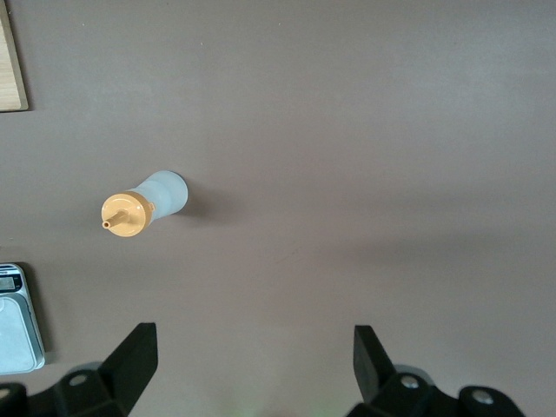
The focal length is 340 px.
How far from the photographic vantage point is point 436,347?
607mm

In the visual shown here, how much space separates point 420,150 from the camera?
52.7 cm

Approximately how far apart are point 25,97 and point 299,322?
1.880ft

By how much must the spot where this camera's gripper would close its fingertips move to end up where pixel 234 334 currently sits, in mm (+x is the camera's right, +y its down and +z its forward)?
(-71, 164, 441)

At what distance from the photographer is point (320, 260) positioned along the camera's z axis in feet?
1.871

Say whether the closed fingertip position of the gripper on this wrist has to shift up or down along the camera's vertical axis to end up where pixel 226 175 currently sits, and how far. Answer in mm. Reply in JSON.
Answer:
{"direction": "up", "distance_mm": 114}

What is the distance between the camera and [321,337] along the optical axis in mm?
604

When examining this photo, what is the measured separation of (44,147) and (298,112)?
1.339ft

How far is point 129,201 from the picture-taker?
1.254 ft

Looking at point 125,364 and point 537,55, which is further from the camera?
point 537,55

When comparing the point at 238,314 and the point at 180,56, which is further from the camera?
the point at 238,314

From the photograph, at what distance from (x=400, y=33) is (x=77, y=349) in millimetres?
765

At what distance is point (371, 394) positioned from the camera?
4.65 inches

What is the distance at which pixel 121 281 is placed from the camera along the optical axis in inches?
22.99

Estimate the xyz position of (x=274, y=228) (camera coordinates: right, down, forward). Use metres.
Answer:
(-0.009, 0.030, 0.558)

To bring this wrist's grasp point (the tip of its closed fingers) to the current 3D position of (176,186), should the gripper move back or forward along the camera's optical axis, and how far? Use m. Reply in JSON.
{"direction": "forward", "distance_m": 0.338}

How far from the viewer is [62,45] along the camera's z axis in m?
0.497

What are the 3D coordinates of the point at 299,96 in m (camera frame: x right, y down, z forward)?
(0.029, -0.172, 0.510)

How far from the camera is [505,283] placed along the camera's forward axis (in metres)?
0.576

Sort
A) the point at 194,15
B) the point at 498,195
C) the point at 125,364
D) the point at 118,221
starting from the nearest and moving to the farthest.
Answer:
the point at 125,364, the point at 118,221, the point at 194,15, the point at 498,195

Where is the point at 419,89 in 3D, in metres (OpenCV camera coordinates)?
(0.210, -0.183, 0.506)

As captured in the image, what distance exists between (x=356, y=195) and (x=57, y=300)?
55.4 centimetres

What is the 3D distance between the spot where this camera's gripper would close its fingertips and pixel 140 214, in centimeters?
27.5

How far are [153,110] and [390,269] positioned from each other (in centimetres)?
46.5

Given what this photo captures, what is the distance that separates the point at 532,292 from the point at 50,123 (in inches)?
33.48

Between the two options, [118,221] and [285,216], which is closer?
[118,221]

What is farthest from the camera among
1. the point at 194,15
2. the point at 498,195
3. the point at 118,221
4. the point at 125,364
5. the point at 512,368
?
the point at 512,368
